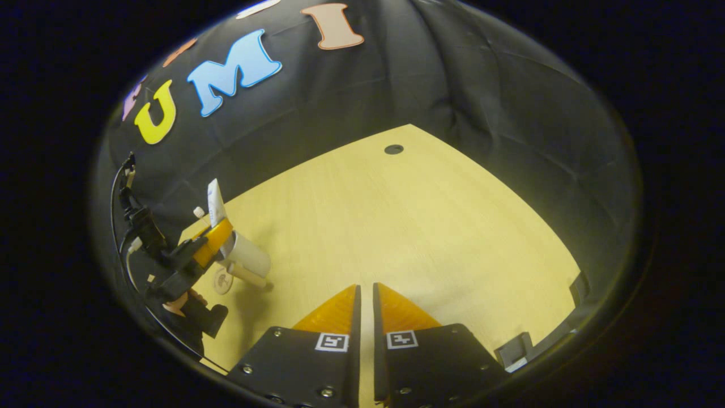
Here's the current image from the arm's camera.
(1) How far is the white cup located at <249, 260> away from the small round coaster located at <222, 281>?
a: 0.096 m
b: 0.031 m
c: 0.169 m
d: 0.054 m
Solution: c
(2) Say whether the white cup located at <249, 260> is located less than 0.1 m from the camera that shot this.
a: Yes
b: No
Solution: b
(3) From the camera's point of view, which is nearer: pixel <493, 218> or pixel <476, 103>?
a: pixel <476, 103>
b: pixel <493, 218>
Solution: b
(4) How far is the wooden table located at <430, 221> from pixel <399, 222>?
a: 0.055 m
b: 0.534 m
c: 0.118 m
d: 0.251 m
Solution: a
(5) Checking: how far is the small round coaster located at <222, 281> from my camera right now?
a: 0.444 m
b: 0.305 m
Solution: b
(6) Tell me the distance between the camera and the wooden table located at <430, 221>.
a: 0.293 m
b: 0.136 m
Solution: a
